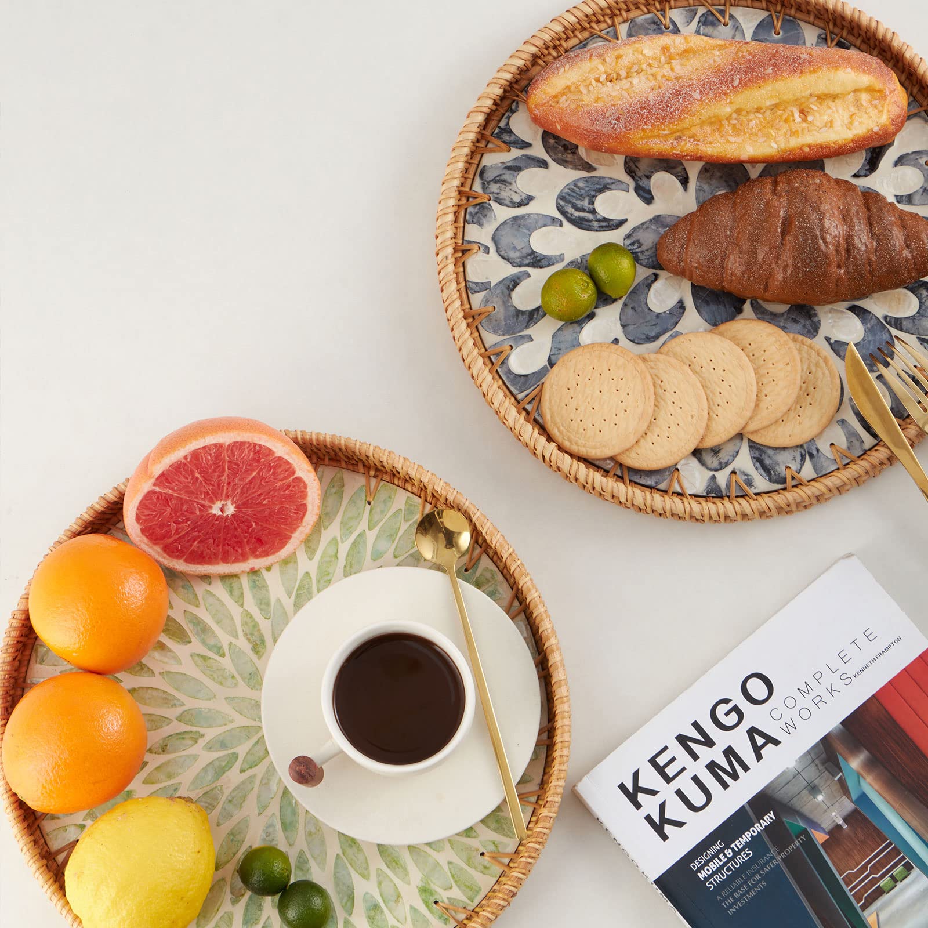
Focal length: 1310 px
Looking at the round biscuit located at (669,416) and the gold spoon, the one that is larger in reality is the gold spoon.
For the white saucer, the width is 5.6 in.
The grapefruit half measures 4.0 in across.
The true width of the white coffee cup is 2.9 in.
